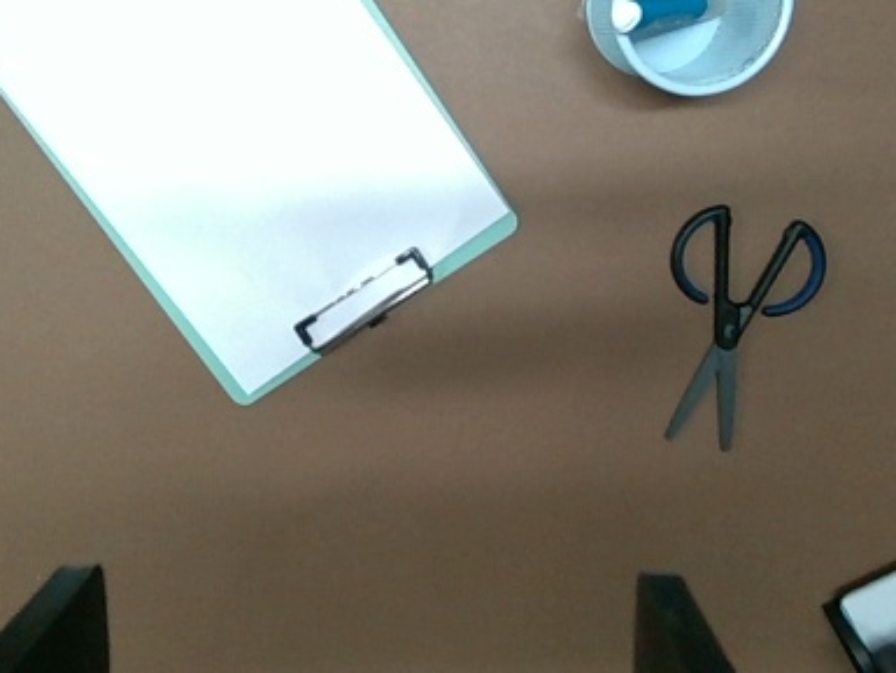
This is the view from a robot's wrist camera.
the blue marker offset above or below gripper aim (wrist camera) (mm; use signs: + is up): 158
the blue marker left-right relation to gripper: right
